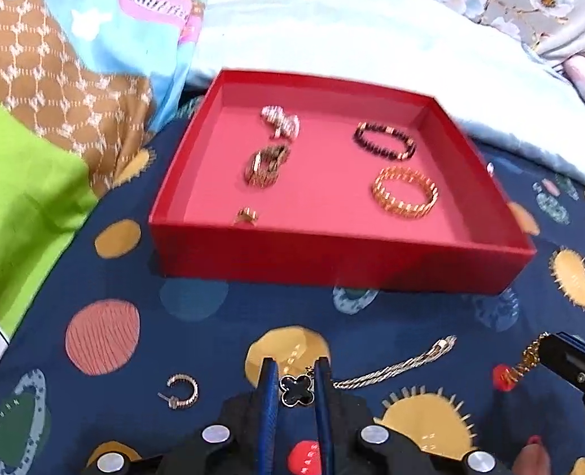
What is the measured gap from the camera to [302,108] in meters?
0.367

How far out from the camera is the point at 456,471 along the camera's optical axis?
5.8 centimetres

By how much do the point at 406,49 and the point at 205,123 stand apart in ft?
1.462

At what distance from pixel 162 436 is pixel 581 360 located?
0.216 m

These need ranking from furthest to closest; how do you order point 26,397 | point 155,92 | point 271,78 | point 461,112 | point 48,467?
point 461,112, point 271,78, point 155,92, point 26,397, point 48,467

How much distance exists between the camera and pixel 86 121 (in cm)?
25.7

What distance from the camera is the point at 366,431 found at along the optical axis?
0.071 meters

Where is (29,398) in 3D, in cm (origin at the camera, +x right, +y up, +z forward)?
(-14.9, -8.5, 13.8)

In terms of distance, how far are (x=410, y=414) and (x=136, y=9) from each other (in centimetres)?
54.5

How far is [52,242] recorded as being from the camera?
0.218 m

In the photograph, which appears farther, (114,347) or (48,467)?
(114,347)

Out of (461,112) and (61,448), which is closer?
(61,448)

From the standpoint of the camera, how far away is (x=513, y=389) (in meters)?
0.178

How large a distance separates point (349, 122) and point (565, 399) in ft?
1.107

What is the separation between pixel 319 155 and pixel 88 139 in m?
0.207

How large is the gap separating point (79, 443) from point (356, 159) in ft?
1.016

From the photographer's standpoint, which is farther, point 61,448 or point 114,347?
point 114,347

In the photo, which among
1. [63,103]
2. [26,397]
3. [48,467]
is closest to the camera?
[48,467]

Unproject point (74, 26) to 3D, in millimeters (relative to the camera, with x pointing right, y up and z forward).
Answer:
(-246, 251, 286)

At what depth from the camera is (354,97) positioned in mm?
359

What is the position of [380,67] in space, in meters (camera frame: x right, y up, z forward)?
(0.120, 0.239, 0.431)

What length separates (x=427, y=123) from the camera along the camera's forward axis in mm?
361

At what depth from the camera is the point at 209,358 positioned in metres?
0.174
